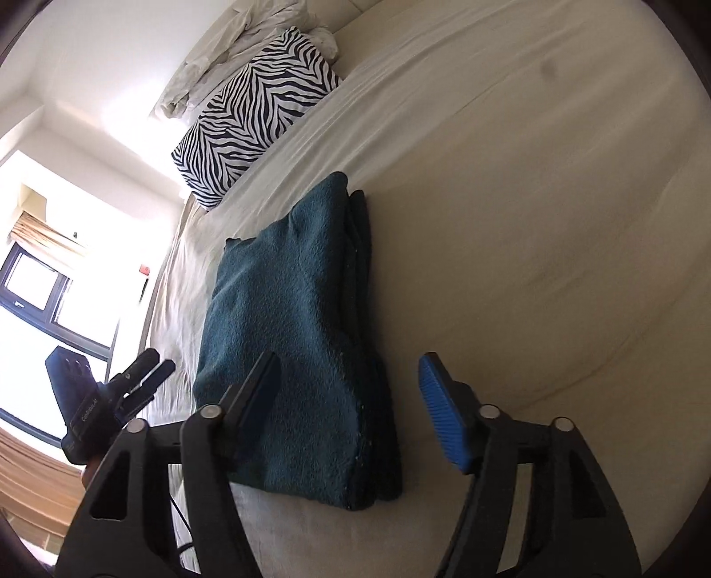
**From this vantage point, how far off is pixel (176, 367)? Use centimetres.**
48.0

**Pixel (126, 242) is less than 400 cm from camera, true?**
Yes

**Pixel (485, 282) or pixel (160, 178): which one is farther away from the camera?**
pixel (160, 178)

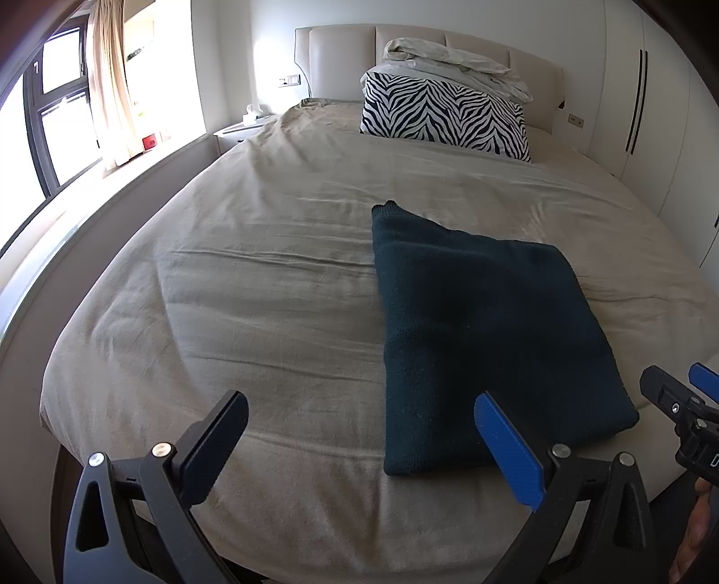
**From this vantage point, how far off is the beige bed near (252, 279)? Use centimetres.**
29.8

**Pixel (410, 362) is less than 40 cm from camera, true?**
Yes

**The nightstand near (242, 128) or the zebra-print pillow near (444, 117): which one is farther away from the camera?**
nightstand

